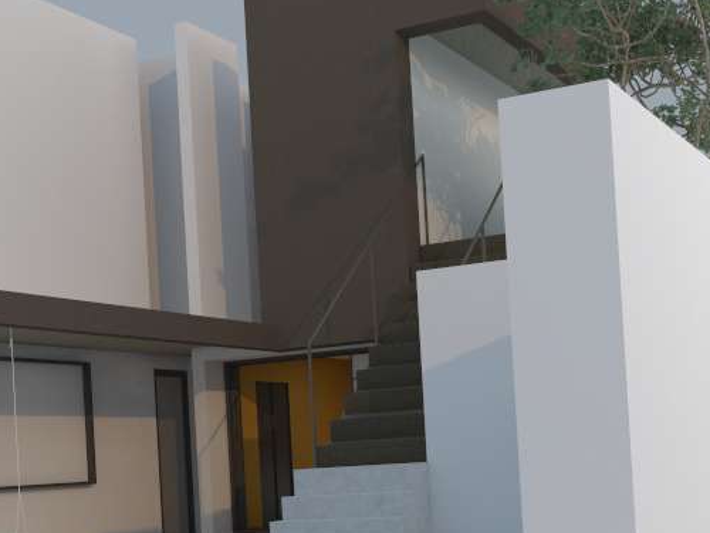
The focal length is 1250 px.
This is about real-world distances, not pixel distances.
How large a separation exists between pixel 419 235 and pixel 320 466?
3.20 meters

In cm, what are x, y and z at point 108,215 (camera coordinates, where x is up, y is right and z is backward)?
(54, -269, -1418)

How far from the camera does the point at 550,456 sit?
16.6ft

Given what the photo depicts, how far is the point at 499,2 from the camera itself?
11.7 m

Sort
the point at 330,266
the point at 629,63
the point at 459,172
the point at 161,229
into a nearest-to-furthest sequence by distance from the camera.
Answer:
1. the point at 629,63
2. the point at 330,266
3. the point at 459,172
4. the point at 161,229

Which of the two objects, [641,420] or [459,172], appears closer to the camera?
[641,420]

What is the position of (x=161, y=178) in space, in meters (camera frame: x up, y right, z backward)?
(1.03, -2.31, -15.53)

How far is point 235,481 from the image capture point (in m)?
14.1

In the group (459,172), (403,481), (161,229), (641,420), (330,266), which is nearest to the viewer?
(641,420)

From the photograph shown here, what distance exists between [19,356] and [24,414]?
579mm

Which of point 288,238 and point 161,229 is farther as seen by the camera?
point 161,229

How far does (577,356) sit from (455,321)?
15.5 ft

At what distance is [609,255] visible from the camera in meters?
5.04

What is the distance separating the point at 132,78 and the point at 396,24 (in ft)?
11.8

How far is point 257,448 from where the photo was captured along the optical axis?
14.6 m

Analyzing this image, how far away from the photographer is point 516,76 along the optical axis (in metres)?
15.0

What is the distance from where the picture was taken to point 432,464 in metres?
9.75

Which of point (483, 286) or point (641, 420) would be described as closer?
point (641, 420)

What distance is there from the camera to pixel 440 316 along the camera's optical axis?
9.86 m

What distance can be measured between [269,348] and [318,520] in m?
3.68

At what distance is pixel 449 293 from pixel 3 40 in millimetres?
5891

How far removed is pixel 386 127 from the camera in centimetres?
1275

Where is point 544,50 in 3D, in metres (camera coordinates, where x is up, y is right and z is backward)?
(2.04, 1.81, -12.21)
